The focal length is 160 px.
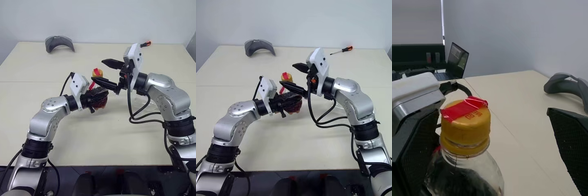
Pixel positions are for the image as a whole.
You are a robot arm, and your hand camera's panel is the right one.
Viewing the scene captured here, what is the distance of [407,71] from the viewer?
941mm

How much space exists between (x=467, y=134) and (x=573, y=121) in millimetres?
52

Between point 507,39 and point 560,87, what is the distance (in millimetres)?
473

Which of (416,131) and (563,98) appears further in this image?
(563,98)

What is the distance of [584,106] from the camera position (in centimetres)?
51.5

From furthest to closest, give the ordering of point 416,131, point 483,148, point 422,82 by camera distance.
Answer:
point 422,82
point 483,148
point 416,131

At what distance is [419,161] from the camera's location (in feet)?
0.227

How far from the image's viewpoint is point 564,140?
89 mm

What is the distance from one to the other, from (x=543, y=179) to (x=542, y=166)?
0.099 feet

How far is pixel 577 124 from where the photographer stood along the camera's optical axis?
0.255 ft

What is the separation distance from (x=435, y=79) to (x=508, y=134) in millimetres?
311

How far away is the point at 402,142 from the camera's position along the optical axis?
0.061 meters

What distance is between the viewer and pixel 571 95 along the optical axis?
2.031 ft

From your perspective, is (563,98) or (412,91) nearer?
(412,91)

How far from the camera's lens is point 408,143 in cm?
6.1

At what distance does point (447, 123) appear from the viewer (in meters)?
0.084

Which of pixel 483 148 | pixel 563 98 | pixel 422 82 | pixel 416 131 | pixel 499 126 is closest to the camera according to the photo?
pixel 416 131

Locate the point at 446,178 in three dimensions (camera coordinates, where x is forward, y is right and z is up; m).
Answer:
(0.100, -0.028, -0.052)

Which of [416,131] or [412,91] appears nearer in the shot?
[416,131]

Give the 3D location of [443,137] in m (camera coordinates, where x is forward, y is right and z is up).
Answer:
(0.091, -0.027, -0.023)

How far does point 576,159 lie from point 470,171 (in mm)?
60

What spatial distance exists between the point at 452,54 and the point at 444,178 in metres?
0.905

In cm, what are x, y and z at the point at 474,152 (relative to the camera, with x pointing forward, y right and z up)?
(9.1, -0.9, -3.1)
